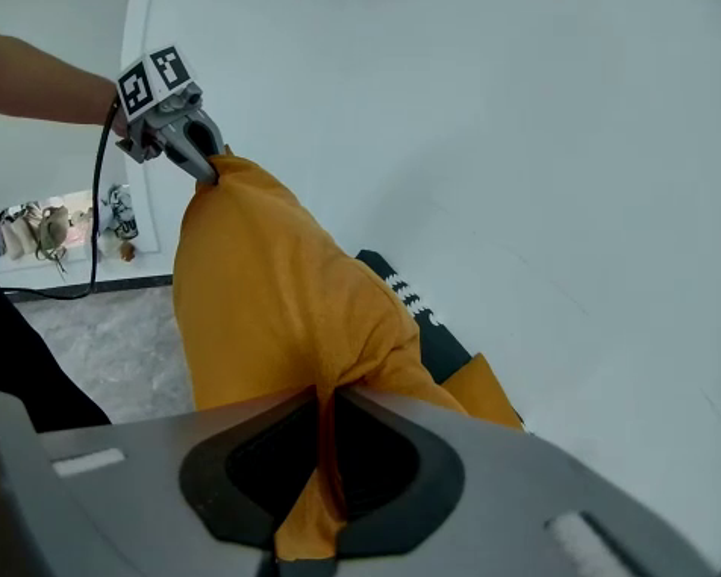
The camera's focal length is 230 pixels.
1. Note to self: check how much farther the surface at <135, 255> is from the camera than the surface at <491, 215>. Report lengths in meters.
0.468 m
2. Note to self: check how much farther the surface at <173, 255> is from the camera than the surface at <250, 123>. Report lengths in meters.
0.228 m
3. Note to self: check how much farther the surface at <150, 315> is from the camera than the surface at <500, 161>. Report lengths in meters.
0.567 m
4. Quick one: depth of the surface at <468, 150>? Report lengths in meters.
0.546 m
5. dist the surface at <135, 255> to the surface at <468, 150>? Report lengths in meters.
1.747 m
6. How far is the surface at <491, 215> located from the surface at <173, 255>? Report lengths in meters.
1.611 m
